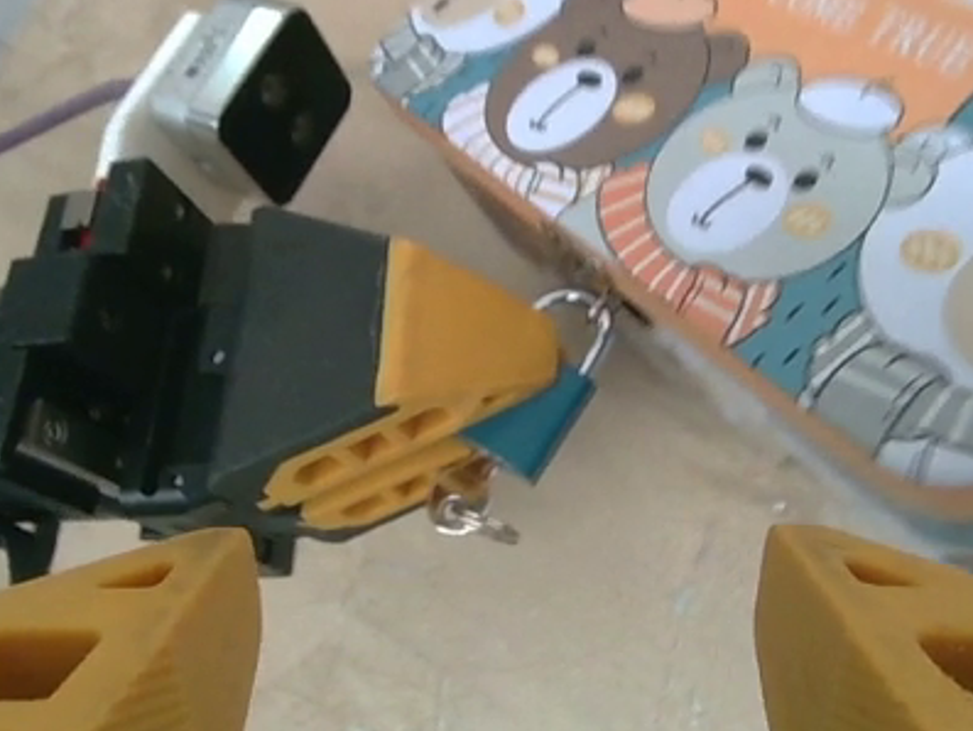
Q1. Would turning the camera to the right make the tin @ (x=900, y=109) drift toward the edge of the frame?
A1. No

Q2. Suppose two grippers wait at opposite side edges of the image. Which one, right or left, has the shorter reach to the tin @ (x=900, y=109)?
A2. Right

